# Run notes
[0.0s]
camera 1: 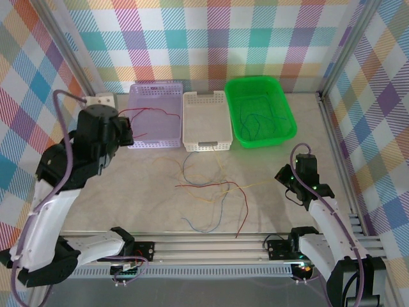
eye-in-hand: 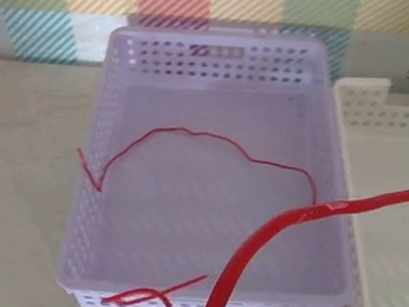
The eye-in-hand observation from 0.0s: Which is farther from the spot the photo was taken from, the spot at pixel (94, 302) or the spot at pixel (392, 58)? the spot at pixel (392, 58)
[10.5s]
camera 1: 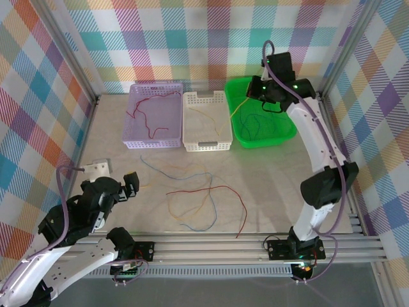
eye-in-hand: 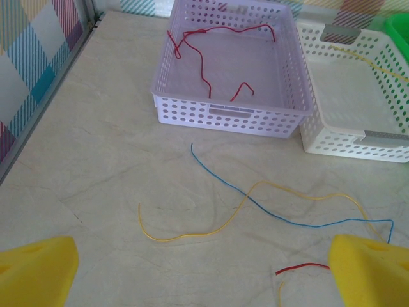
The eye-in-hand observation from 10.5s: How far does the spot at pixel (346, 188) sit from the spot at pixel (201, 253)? 26.4 cm
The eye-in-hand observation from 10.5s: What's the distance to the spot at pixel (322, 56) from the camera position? 57.3 cm
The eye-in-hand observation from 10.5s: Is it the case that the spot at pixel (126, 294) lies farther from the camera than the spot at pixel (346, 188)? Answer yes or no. no
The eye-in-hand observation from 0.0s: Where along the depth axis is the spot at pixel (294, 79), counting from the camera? 69.4 cm
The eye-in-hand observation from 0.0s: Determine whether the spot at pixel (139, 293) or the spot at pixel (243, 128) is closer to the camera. the spot at pixel (139, 293)
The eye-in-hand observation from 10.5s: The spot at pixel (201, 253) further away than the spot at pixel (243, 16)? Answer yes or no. no
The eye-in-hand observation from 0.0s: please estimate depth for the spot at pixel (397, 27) 66.6 cm
